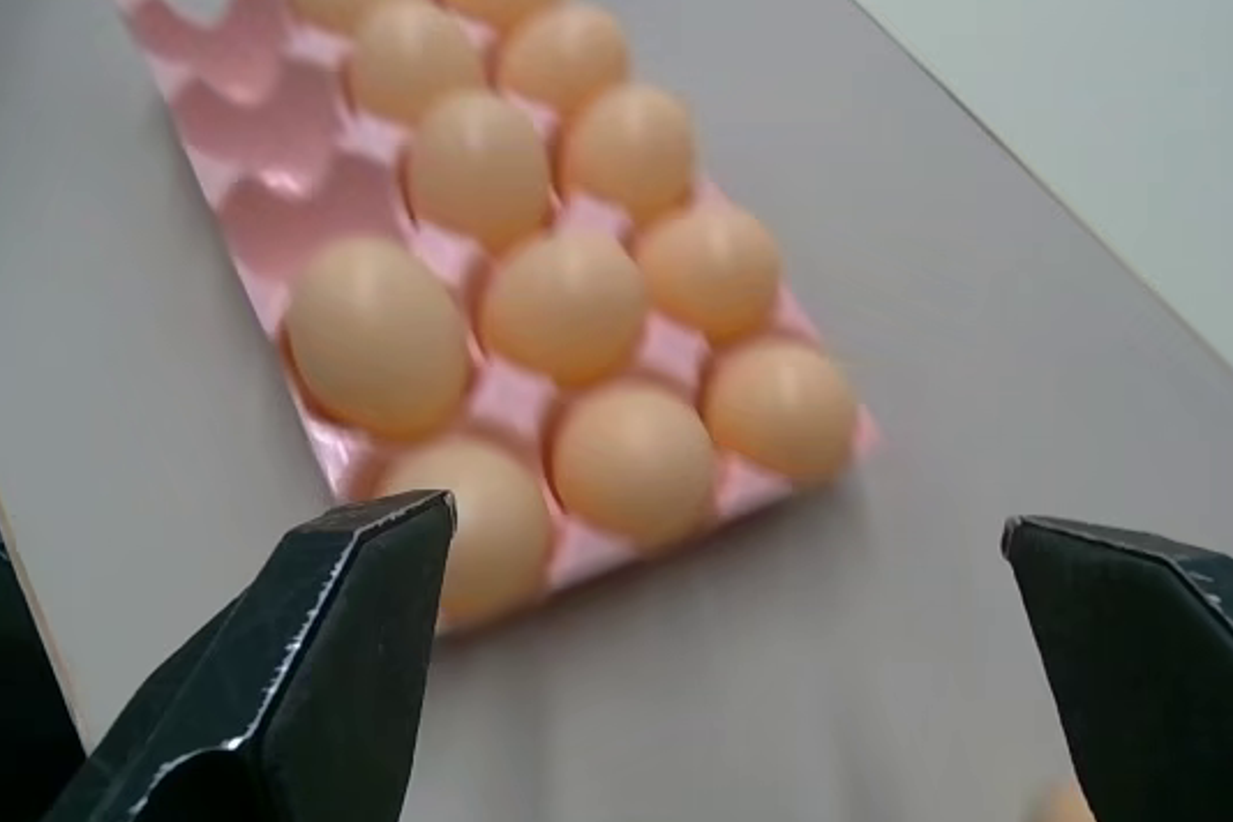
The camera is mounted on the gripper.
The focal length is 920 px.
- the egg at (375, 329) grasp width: 46 millimetres
